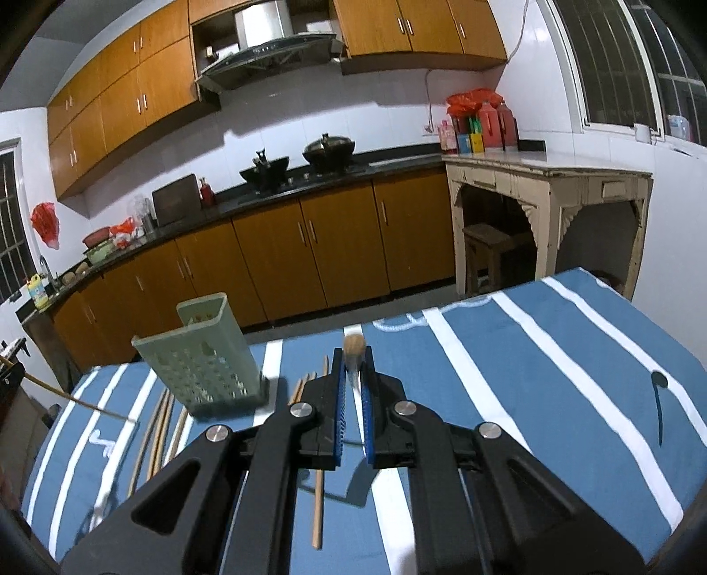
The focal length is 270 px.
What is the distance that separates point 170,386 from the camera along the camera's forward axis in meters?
0.283

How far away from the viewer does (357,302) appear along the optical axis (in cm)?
166.6

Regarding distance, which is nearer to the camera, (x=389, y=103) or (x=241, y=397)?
(x=241, y=397)

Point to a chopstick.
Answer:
(354, 350)

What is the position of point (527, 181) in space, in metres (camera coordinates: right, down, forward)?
(0.536, -0.324, 0.668)

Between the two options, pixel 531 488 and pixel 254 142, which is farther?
pixel 254 142

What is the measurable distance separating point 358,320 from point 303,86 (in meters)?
1.621

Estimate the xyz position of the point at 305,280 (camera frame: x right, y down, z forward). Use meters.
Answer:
(-0.270, -0.036, 1.530)

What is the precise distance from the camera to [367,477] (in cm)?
21.8

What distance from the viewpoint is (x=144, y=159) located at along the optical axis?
151.7 cm

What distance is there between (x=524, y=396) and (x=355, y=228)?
125.9 cm

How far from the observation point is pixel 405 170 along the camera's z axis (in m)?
1.303

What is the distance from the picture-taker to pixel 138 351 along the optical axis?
24.7 cm

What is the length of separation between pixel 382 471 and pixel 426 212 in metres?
1.380

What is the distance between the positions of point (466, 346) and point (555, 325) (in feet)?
0.514

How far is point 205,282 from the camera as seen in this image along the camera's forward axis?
56.94 inches

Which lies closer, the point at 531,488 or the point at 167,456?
the point at 531,488

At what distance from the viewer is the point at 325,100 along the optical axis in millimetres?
1561
